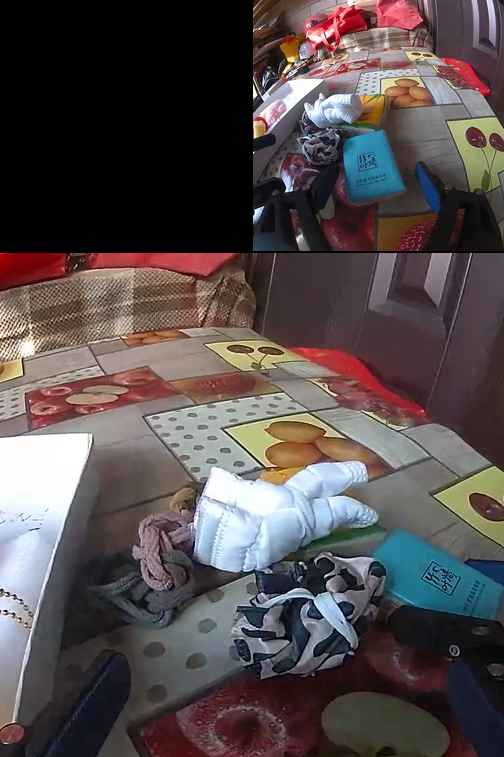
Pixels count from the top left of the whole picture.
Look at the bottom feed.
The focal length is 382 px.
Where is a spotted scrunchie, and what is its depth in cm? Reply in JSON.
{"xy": [305, 618], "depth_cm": 14.4}
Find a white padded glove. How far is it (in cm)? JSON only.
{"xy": [281, 520], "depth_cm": 15.7}
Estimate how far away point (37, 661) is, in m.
0.11
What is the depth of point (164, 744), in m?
0.13
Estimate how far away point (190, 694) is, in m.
0.15
